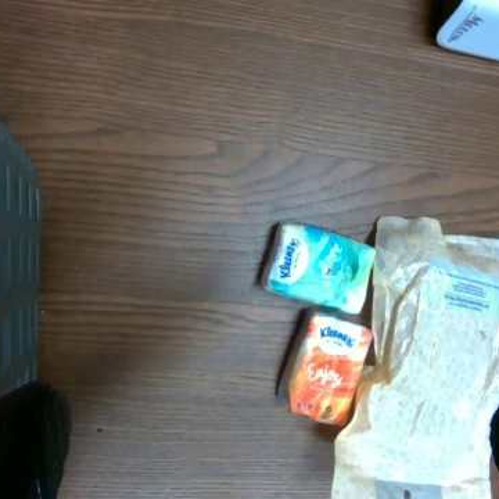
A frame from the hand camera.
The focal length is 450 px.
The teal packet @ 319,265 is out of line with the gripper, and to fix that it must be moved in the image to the left.
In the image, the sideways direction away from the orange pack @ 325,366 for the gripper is left.
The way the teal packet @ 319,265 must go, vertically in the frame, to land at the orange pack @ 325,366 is down.
